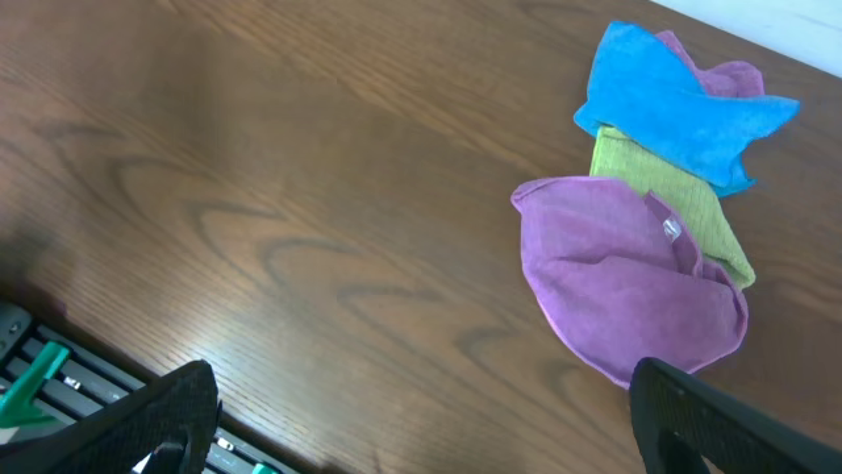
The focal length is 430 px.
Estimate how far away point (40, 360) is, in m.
0.394
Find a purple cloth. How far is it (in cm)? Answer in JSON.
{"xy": [638, 300], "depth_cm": 43.6}
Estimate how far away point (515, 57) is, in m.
0.564
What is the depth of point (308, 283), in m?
0.457
